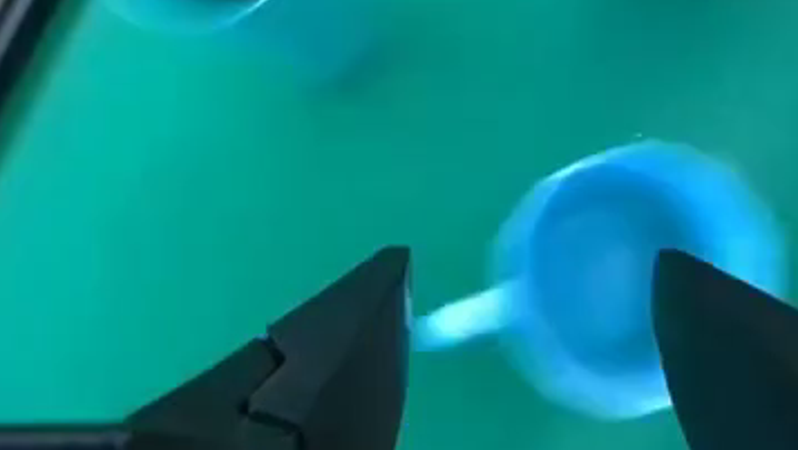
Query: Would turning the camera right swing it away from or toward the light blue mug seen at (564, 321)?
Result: Toward.
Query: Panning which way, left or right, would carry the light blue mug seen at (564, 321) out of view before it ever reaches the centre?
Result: Left.
